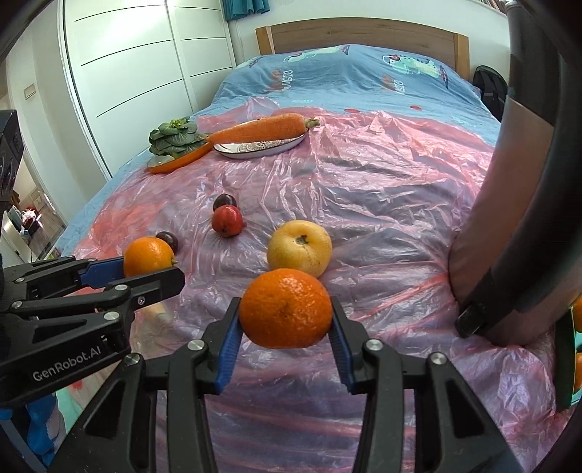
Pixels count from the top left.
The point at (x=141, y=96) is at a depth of 783 millimeters.
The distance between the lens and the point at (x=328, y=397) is 111 millimeters.
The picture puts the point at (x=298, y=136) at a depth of 370 millimeters.
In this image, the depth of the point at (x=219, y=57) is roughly 1200 millimeters.
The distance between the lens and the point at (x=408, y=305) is 144 millimeters.
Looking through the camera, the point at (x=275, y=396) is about 117 millimeters away.
